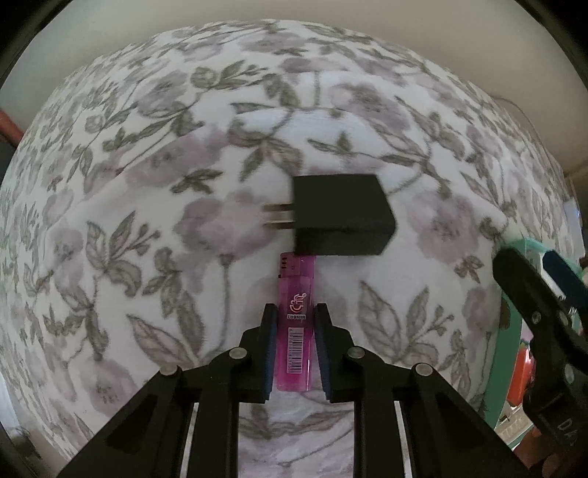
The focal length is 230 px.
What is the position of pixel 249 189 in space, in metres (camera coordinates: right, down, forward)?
(-0.027, -0.039, 0.135)

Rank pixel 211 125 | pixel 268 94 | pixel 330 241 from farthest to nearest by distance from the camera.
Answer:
pixel 268 94, pixel 211 125, pixel 330 241

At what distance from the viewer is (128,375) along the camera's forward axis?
0.107 m

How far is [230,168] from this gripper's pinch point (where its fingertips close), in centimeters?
9.9

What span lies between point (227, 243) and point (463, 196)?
173mm

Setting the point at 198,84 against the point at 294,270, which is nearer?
the point at 294,270

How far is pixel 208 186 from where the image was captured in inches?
5.29

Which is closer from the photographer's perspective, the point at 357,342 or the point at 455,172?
the point at 357,342

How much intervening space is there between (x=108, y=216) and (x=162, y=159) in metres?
0.061

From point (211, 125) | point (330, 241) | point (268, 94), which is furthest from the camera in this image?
point (268, 94)

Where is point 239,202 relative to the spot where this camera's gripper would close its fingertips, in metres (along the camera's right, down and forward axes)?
(-0.033, -0.065, 0.003)

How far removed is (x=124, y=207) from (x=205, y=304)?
0.095m

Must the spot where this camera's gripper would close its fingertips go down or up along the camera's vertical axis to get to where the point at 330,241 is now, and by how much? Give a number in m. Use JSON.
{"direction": "up", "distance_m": 0.040}

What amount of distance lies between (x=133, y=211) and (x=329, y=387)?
0.520ft

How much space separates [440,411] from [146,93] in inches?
12.34

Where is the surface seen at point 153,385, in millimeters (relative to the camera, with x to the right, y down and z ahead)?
(-45, 43, 53)

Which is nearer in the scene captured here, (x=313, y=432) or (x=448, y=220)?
(x=313, y=432)

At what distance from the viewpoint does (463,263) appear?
0.134 metres

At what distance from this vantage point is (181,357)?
11.4 centimetres

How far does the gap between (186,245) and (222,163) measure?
0.059 m

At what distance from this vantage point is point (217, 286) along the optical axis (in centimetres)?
12.4

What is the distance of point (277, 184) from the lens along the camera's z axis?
0.136 m

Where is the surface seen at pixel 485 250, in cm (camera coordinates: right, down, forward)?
(15.9, -0.2, 13.6)

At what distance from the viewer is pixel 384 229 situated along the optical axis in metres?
0.100

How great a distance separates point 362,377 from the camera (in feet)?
0.207

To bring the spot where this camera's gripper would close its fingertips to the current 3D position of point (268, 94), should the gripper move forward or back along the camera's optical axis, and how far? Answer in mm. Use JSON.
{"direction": "forward", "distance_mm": 20}

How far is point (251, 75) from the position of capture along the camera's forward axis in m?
0.157
